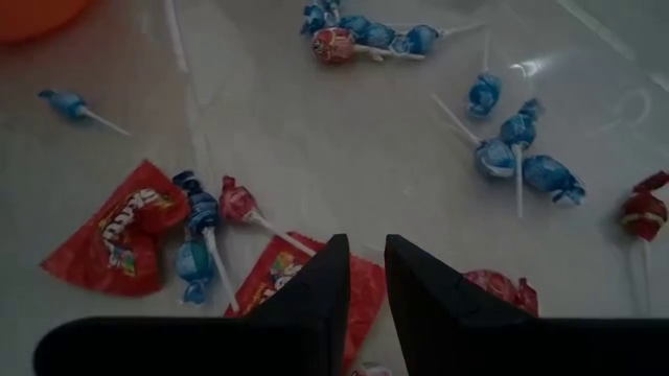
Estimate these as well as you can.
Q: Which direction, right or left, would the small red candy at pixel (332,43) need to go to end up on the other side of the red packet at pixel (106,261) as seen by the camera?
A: Left.
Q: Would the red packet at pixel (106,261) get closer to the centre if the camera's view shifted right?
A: No.
